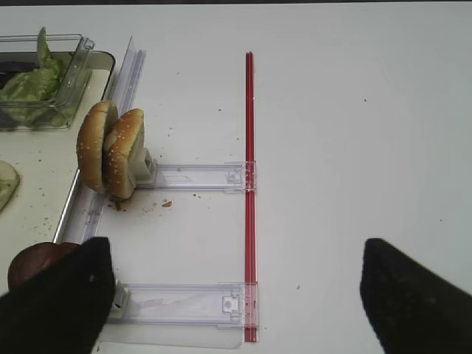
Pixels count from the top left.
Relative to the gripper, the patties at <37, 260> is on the left.
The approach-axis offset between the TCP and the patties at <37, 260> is 136 millimeters.
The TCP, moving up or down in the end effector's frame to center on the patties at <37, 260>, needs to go 97 millimeters down.
